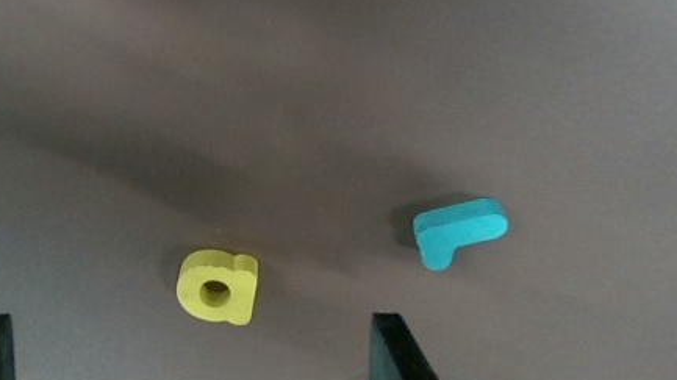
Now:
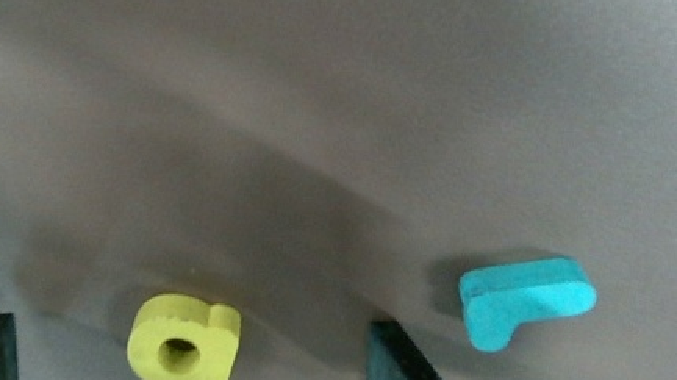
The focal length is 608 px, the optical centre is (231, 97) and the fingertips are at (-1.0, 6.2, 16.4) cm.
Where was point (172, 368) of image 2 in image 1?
[211, 303]
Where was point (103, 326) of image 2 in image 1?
[158, 277]
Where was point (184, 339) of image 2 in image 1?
[217, 281]
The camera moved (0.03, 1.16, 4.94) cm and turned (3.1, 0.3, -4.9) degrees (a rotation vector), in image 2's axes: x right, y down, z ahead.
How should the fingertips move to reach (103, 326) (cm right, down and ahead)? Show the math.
Same point in image 1: (158, 277)
Lens distortion: small
Corrected for the turn = (158, 277) rotated by (-3.1, -0.3, 4.9) degrees = (137, 306)
Shift in x = 137 - 103 = 34 px
Pixels from centre = 137 - 231 = -94 px
Depth = (focal length × move right - pixels from centre × move ahead) / shift = (608 × 0.03 - (-94) × 4.94) / 34 = (18.24 - (-464.36)) / 34 = 482.6 / 34 = 14.2 cm
Right of the camera = (x - centre x) × depth / focal length = (103 - 231) × 14.2 / 608 = -3.0 cm
Down from the camera = (y - centre y) × depth / focal length = (326 - 97) × 14.2 / 608 = 5.3 cm
Offset = (right, down, depth) - fingertips = (-3.0, 5.3, 14.2) - (-1.0, 6.2, 16.4) = (-2.0, -0.9, -2.2) cm
Between the fingers? maybe
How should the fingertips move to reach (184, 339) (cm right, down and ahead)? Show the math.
Same point in image 1: (217, 281)
Lens distortion: small
Corrected for the turn = (217, 281) rotated by (-3.1, -0.3, 4.9) degrees = (196, 315)
Shift in y = 315 - 339 = -24 px
Pixels from centre = 315 - 97 = 218 px
Depth = (focal length × move down - pixels from centre × move ahead) / shift = (608 × 1.16 - 218 × 4.94) / (-24) = (705.28 - 1076.92) / (-24) = -371.64 / (-24) = 15.5 cm
Right of the camera = (x - centre x) × depth / focal length = (184 - 231) × 15.5 / 608 = -1.2 cm
Down from the camera = (y - centre y) × depth / focal length = (339 - 97) × 15.5 / 608 = 6.2 cm
Offset = (right, down, depth) - fingertips = (-1.2, 6.2, 15.5) - (-1.0, 6.2, 16.4) = (-0.2, 0.0, -0.9) cm
Between the fingers? yes
